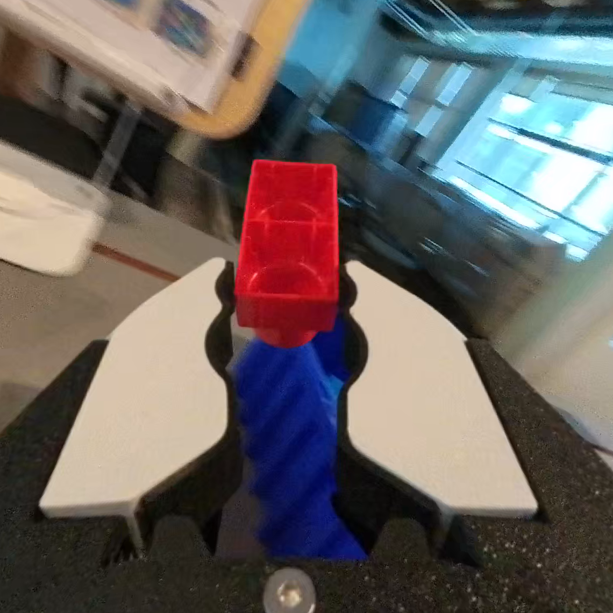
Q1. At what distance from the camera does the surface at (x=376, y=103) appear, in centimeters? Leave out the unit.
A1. 492.2

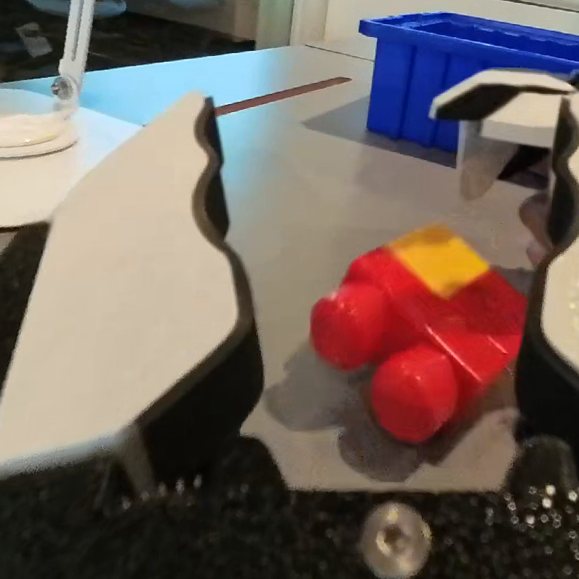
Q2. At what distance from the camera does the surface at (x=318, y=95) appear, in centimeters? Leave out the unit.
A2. 62.4

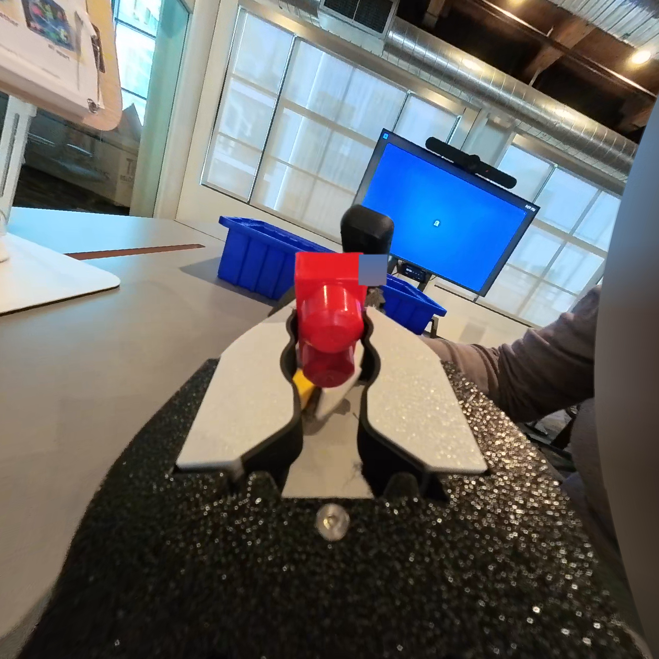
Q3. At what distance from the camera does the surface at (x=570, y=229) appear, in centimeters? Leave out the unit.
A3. 397.5

